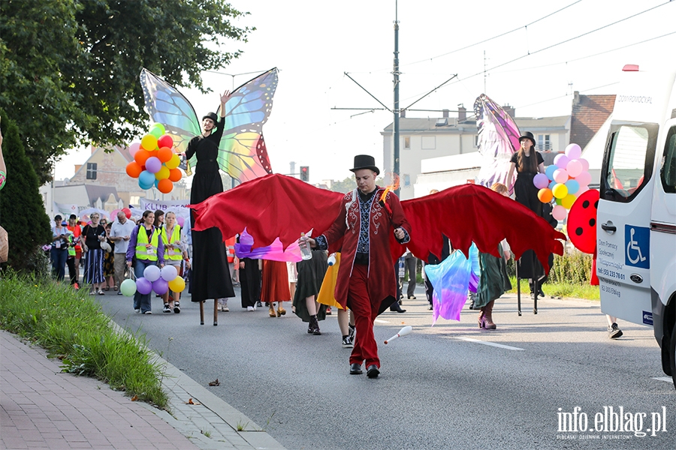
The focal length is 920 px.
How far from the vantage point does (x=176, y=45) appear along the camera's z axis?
89.7ft

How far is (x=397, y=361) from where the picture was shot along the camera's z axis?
10.3 meters

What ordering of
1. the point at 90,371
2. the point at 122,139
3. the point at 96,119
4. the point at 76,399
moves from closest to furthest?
1. the point at 76,399
2. the point at 90,371
3. the point at 96,119
4. the point at 122,139

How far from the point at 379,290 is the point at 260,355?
2.40m

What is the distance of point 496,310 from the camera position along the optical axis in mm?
16859

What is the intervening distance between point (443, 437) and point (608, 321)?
619 centimetres

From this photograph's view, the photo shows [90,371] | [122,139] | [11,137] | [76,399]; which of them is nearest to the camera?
[76,399]

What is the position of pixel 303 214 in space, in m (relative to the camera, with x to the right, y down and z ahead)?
(-0.38, -0.11, 10.28)

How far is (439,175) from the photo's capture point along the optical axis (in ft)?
210

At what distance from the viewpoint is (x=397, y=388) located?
8.59 metres

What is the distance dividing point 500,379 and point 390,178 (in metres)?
5.58

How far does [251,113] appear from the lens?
46.3ft

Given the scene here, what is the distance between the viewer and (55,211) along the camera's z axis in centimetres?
4769

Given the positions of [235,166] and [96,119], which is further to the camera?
[96,119]

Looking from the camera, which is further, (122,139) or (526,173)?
(122,139)

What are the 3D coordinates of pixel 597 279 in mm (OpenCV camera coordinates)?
(2678, 562, 9469)

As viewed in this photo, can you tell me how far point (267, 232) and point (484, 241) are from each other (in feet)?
8.11

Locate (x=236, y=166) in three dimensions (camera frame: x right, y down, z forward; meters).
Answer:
(-1.55, -0.91, 14.10)

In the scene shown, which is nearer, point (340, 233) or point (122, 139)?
point (340, 233)

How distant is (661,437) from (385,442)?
74.7 inches

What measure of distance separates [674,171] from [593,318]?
27.0ft

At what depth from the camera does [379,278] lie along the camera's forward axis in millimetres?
9266

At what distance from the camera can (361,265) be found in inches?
366
